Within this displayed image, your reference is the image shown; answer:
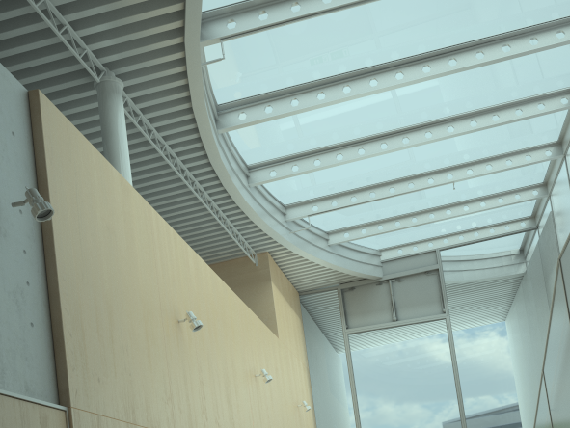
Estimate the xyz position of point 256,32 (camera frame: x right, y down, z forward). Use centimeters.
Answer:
(-24, -158, 823)

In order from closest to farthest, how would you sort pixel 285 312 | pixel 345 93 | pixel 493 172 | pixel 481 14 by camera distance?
pixel 481 14 < pixel 345 93 < pixel 493 172 < pixel 285 312

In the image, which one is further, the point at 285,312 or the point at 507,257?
the point at 507,257

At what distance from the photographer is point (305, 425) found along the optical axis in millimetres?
13868

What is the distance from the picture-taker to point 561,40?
9.50 m

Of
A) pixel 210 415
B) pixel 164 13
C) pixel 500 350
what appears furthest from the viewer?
pixel 500 350

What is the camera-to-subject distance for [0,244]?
15.9 ft

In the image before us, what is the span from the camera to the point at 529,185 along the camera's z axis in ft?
46.7

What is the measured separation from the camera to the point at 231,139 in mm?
10697

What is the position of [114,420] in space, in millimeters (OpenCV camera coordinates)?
(-1188, 1405, 5621)

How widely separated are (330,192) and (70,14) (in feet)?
20.8

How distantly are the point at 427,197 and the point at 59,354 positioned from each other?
956cm

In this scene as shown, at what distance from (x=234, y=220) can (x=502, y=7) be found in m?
4.67

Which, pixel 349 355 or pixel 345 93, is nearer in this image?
pixel 345 93

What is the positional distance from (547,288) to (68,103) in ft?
32.7

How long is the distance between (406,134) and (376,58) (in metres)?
1.98

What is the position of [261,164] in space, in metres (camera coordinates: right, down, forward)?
(-0.29, -0.61, 11.50)

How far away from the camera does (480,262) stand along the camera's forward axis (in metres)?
15.8

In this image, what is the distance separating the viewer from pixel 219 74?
365 inches

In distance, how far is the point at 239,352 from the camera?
994 cm

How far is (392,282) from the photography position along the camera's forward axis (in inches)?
629

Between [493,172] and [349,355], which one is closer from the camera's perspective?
[493,172]

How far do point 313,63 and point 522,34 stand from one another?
2322mm
